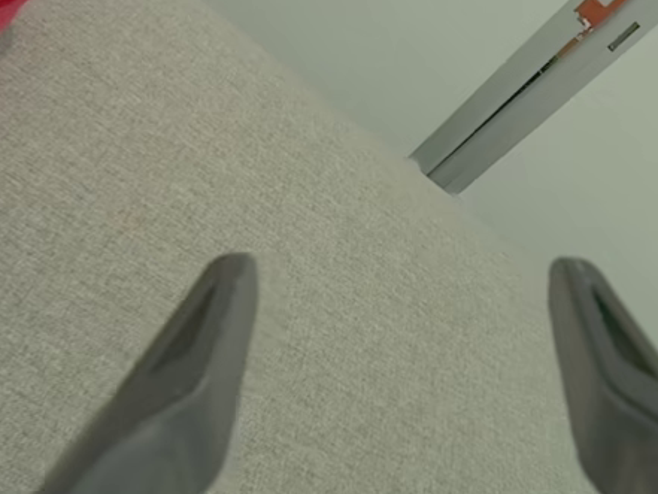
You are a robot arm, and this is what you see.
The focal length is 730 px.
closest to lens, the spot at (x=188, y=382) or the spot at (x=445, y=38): the spot at (x=188, y=382)
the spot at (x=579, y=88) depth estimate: 71.6 centimetres
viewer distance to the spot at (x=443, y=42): 70.8 centimetres
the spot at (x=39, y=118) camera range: 26.9 centimetres
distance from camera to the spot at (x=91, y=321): 23.1 centimetres
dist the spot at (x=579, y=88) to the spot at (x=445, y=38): 14.6 centimetres
